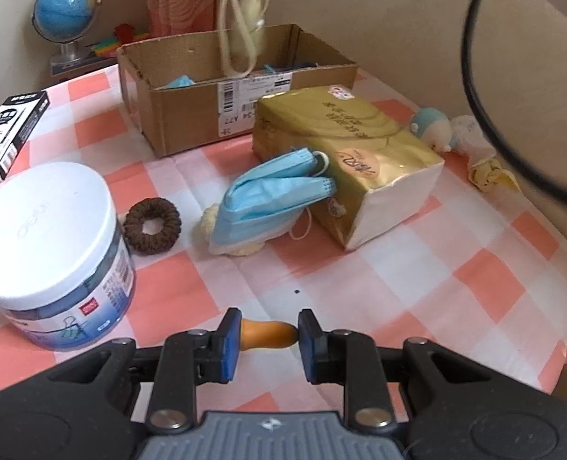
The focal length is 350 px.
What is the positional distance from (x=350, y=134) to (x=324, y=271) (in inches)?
3.99

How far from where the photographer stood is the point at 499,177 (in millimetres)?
298

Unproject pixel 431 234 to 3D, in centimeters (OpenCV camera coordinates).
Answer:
(12.5, 0.4, 27.4)

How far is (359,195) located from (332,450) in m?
0.177

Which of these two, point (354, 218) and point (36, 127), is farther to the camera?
point (36, 127)

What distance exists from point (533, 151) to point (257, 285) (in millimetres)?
344

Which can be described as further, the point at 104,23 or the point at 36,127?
the point at 104,23

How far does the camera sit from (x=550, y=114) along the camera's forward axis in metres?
0.283

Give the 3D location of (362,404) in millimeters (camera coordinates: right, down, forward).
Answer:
(17, 36, 65)

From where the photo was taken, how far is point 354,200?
0.219 meters

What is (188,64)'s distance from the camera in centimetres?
36.6

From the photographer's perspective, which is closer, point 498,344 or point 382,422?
point 382,422

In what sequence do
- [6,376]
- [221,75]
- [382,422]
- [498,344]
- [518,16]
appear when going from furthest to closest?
[221,75] → [518,16] → [498,344] → [6,376] → [382,422]

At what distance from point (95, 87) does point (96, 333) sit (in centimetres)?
34.3

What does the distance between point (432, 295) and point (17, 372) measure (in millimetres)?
290

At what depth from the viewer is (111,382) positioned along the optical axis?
6.8 centimetres

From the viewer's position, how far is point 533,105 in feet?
0.977

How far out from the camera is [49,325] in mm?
150

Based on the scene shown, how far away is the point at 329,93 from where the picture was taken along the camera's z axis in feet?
0.942

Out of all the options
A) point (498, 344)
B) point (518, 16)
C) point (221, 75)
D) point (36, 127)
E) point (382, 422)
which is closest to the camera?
point (382, 422)

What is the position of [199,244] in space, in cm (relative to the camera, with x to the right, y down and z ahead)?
(-6.0, 1.0, 24.2)

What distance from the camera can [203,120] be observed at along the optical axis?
0.288m

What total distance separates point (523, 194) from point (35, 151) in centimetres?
55.5
